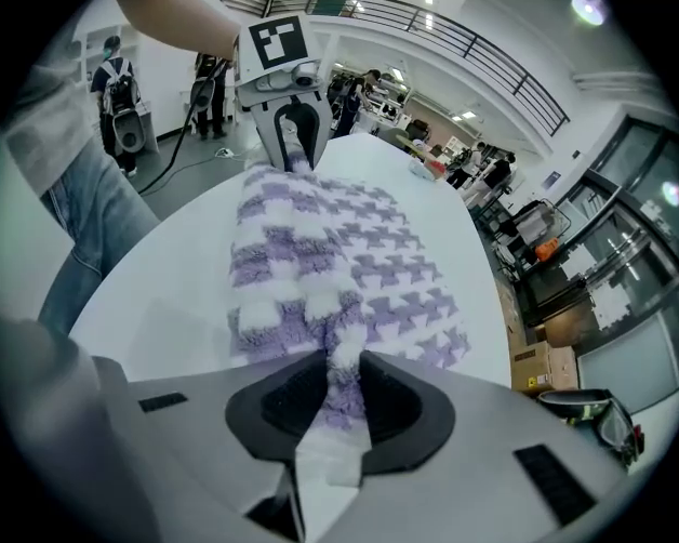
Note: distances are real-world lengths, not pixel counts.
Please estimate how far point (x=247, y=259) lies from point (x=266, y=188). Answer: It's about 84mm.
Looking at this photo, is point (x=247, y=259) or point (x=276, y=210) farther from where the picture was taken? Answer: I think point (x=276, y=210).
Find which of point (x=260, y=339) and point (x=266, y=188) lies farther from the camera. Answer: Point (x=266, y=188) sits farther back.
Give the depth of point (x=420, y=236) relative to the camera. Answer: Estimated at 290mm.
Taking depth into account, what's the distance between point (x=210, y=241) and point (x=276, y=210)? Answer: My estimate is 88mm.
